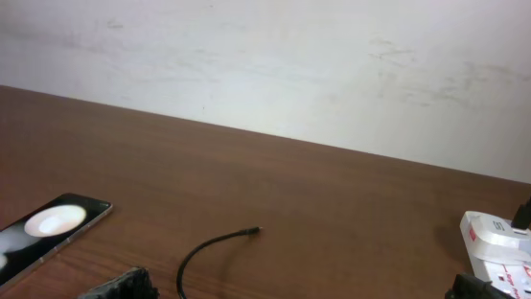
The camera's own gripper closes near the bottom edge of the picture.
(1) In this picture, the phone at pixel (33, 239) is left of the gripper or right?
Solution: Looks like left.
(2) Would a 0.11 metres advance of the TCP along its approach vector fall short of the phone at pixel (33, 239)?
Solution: yep
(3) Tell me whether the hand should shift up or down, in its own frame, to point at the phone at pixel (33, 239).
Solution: In gripper coordinates, the vertical direction toward the phone at pixel (33, 239) is down.
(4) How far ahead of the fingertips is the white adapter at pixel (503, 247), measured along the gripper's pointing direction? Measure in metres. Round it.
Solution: 0.19 metres ahead.
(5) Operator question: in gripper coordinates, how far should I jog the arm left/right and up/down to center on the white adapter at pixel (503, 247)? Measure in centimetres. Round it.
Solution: Move 21 centimetres to the right and 14 centimetres down.
